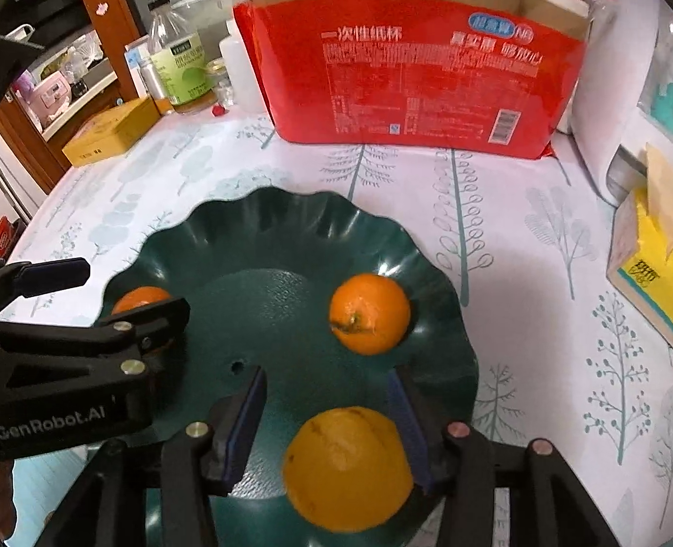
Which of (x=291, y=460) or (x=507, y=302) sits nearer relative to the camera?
(x=291, y=460)

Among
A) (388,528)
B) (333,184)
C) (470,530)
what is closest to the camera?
(470,530)

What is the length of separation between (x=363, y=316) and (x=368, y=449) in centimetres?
6.2

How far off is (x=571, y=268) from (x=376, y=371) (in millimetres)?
172

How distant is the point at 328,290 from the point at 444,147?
184mm

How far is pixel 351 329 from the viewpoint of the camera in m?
0.139

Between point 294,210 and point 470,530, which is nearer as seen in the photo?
point 470,530

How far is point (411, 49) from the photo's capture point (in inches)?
6.46

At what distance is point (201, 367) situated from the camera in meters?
0.158

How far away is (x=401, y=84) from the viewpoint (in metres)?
0.194

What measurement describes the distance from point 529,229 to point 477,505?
8.45 inches

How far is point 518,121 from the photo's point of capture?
0.670 feet

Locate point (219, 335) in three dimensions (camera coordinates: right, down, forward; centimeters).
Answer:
(-7.1, 3.7, 16.8)

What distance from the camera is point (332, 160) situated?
253 millimetres

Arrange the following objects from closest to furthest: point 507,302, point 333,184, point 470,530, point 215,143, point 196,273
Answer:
point 470,530 → point 507,302 → point 196,273 → point 333,184 → point 215,143

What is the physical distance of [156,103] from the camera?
0.360 m

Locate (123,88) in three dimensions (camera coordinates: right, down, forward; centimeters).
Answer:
(-43.3, -39.7, 41.2)

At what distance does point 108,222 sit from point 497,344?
0.369 metres

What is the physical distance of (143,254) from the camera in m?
0.185

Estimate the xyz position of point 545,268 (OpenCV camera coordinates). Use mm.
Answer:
(153, -6, 180)

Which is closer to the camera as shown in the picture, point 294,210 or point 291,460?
point 291,460

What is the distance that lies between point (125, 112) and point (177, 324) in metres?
0.420

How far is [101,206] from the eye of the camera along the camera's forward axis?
10.67 inches
